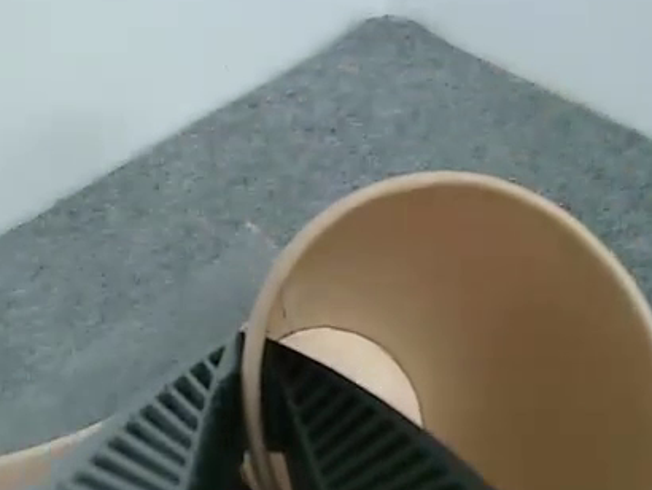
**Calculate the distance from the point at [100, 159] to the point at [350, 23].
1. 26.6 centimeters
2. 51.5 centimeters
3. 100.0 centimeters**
1

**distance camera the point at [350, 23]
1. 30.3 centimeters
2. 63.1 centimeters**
2

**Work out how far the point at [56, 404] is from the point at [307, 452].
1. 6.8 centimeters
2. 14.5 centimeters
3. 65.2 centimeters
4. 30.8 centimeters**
4

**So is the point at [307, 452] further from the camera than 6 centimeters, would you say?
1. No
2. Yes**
2

